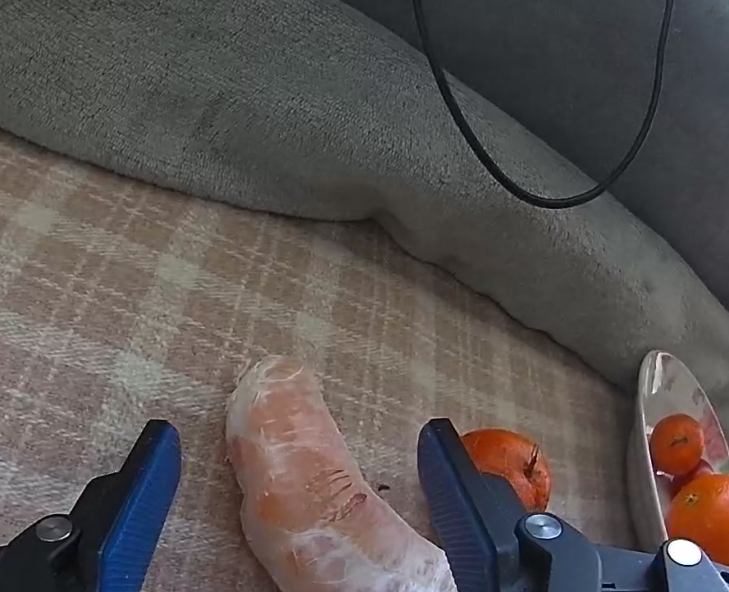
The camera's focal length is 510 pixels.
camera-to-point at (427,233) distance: 20.4 centimeters
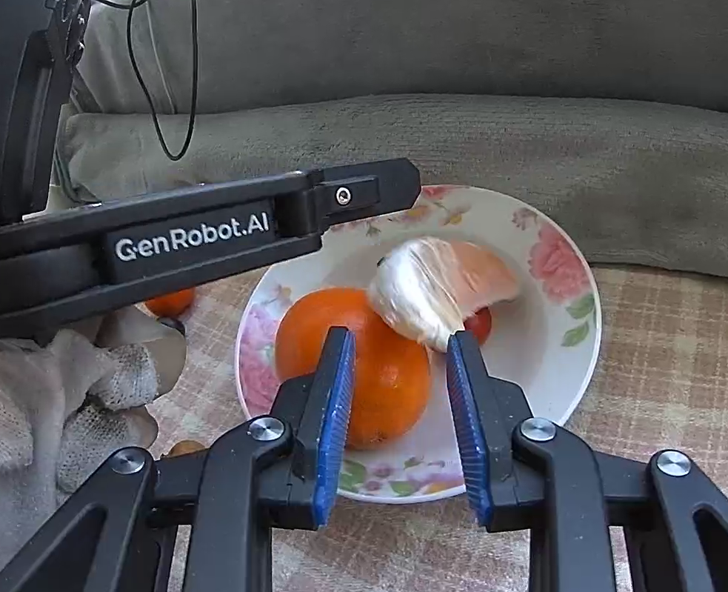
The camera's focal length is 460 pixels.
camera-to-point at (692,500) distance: 5.6 centimeters
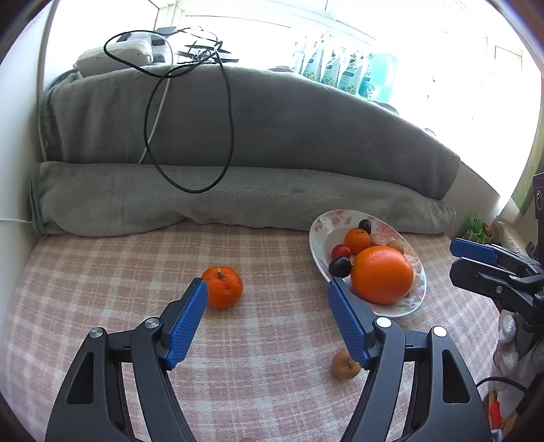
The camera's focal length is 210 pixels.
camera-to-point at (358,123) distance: 25.5 centimeters
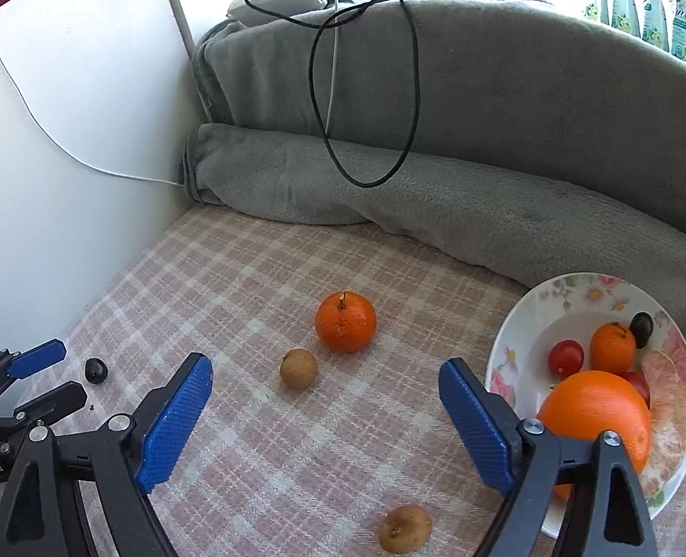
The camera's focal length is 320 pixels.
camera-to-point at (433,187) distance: 22.0 centimeters
